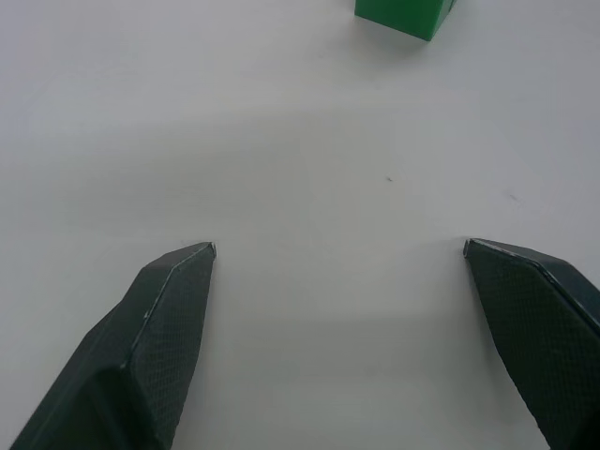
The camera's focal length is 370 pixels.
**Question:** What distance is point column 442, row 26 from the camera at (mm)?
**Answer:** 129 mm.

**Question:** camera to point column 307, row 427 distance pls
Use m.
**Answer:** 0.086 m.

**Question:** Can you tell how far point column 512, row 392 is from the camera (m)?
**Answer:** 0.087 m.

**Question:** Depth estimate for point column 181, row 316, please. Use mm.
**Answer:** 76 mm.

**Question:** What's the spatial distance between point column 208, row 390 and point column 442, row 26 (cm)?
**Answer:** 13.9 cm.

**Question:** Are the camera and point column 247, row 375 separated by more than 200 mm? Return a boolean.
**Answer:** False

